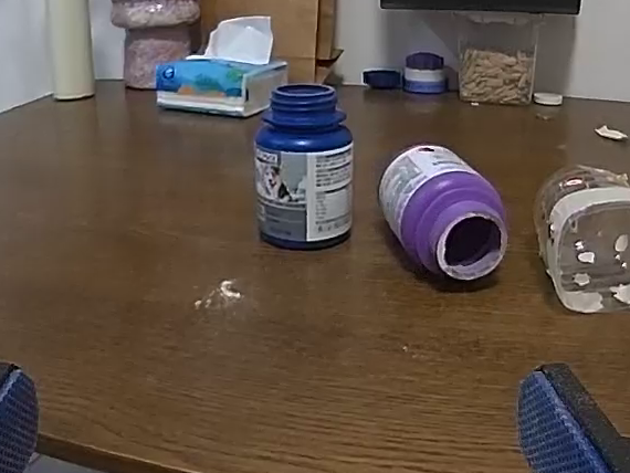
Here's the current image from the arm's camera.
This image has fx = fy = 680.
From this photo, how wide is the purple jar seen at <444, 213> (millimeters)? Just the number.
59
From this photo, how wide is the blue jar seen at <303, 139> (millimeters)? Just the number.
60
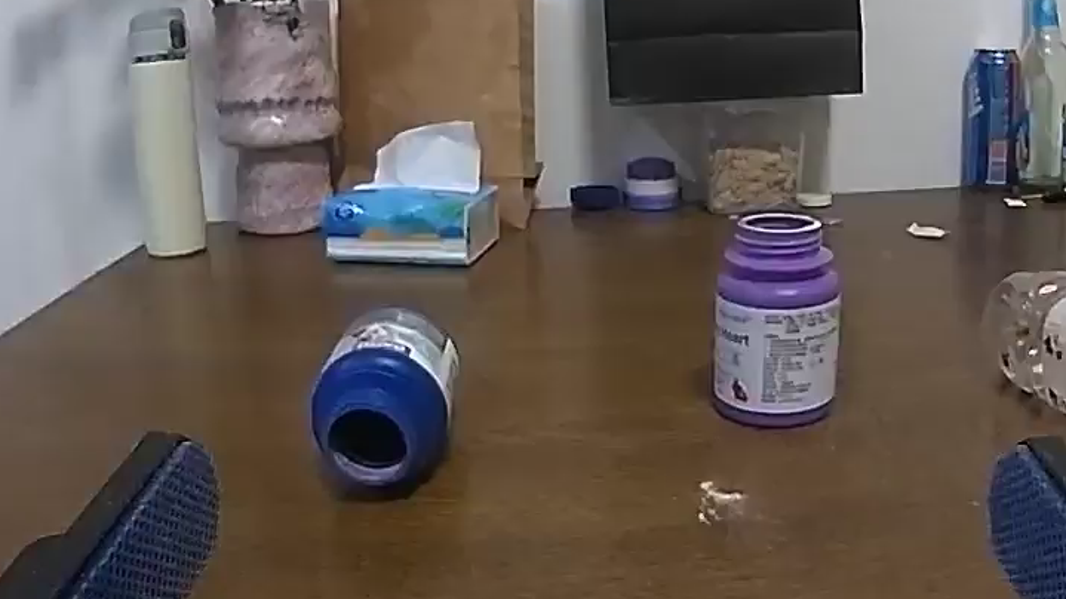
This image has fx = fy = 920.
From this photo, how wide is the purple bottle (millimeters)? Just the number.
59
